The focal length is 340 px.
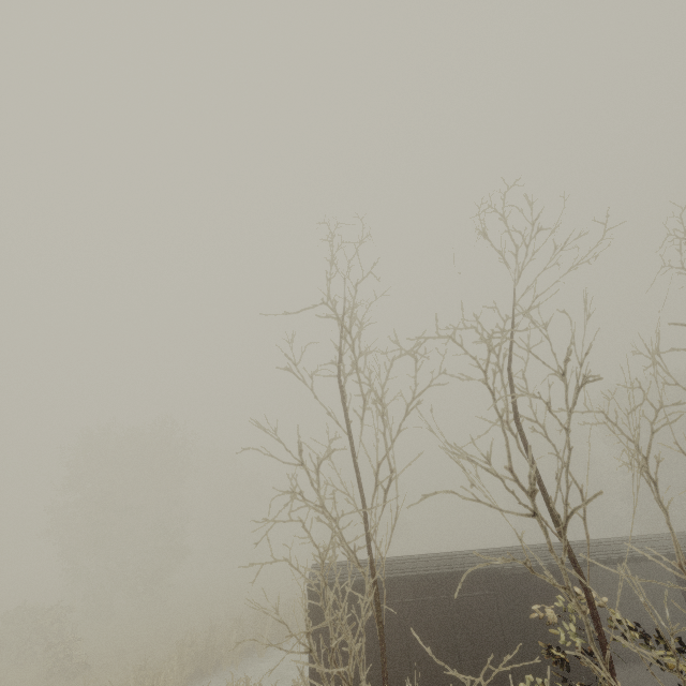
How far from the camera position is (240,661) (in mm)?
19828

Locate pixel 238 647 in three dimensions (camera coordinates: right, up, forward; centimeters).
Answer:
(-586, -1710, 1923)

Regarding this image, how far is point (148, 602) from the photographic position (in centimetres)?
2884

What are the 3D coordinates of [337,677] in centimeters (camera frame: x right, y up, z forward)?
(-15, -870, 891)

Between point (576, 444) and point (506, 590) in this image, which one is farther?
point (576, 444)

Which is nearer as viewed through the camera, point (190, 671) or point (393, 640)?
point (393, 640)

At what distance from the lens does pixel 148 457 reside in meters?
34.0

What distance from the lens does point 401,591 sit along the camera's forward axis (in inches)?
383

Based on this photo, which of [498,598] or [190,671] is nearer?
[498,598]

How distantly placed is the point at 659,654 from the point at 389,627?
736 centimetres

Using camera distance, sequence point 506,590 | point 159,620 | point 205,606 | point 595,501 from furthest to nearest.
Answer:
point 595,501 → point 205,606 → point 159,620 → point 506,590

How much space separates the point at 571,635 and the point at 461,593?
6.19 meters

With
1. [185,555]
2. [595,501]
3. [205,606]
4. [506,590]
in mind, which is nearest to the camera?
[506,590]

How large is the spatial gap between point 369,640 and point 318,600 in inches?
64.4

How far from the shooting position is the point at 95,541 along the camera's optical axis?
2883 cm
